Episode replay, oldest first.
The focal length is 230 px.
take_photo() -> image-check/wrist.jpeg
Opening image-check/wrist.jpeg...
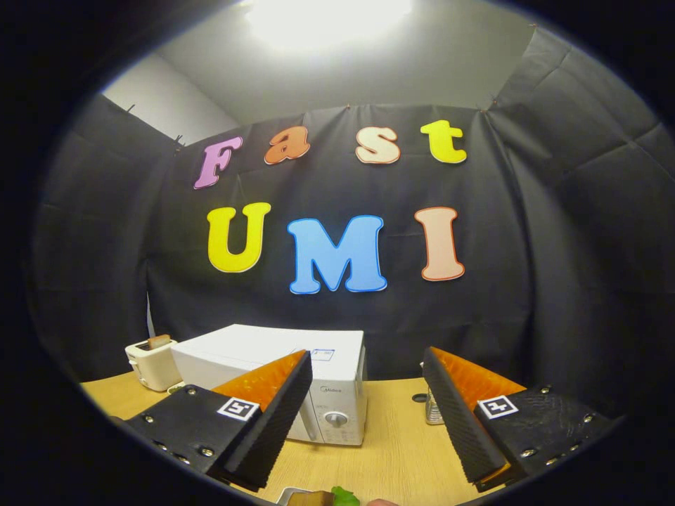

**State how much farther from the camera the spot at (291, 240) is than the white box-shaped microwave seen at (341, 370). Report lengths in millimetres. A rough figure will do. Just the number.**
508

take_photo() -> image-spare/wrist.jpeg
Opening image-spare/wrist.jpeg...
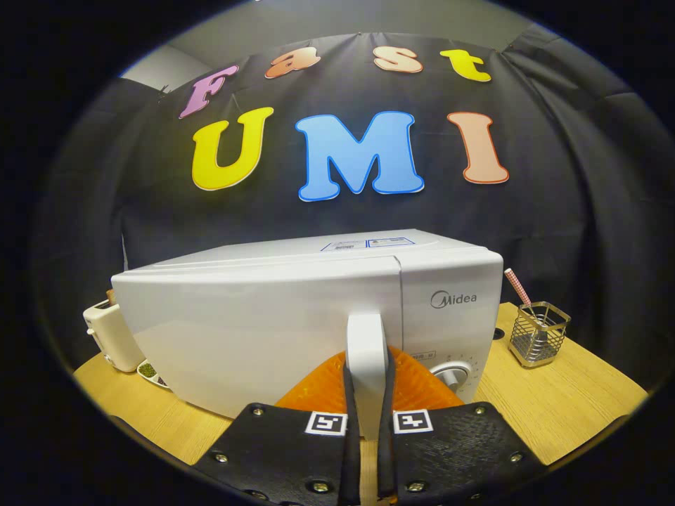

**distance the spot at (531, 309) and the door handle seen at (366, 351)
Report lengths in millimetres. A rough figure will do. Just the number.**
365

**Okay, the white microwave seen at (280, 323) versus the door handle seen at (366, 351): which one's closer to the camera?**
door handle

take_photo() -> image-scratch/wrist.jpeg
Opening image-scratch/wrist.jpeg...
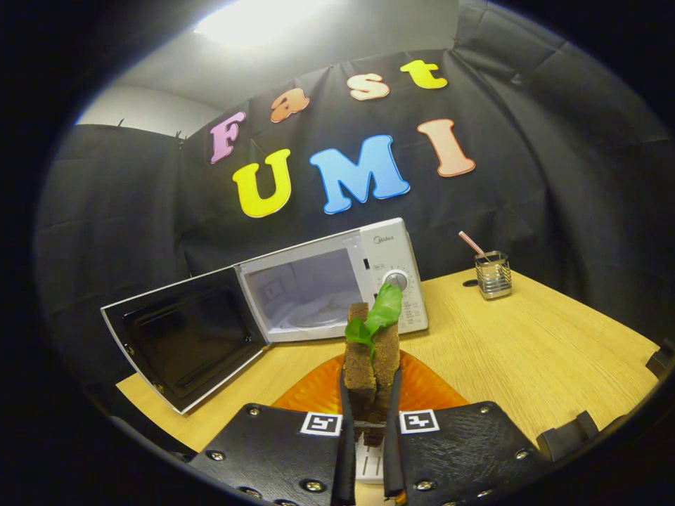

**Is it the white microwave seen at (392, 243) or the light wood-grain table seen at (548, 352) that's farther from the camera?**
white microwave

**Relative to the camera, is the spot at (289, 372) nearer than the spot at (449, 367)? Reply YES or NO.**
NO

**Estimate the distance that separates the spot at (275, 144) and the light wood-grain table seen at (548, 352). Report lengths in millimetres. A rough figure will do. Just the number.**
1214

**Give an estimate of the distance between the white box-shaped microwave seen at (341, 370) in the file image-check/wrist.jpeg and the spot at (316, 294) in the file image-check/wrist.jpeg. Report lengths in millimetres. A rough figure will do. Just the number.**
469

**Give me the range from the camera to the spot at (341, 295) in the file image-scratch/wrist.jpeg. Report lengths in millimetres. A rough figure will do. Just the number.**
666

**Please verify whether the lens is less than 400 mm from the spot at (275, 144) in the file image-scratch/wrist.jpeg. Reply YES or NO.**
NO

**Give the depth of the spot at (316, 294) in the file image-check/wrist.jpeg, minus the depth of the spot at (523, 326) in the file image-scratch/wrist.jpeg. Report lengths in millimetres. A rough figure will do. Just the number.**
499

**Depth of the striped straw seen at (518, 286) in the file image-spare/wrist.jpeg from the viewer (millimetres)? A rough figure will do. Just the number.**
286

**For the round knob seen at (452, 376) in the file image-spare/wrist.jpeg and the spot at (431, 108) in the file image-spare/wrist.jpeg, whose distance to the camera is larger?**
spot at (431, 108) in the file image-spare/wrist.jpeg

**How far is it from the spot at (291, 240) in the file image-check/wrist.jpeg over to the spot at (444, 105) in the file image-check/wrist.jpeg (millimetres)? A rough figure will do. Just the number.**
1037

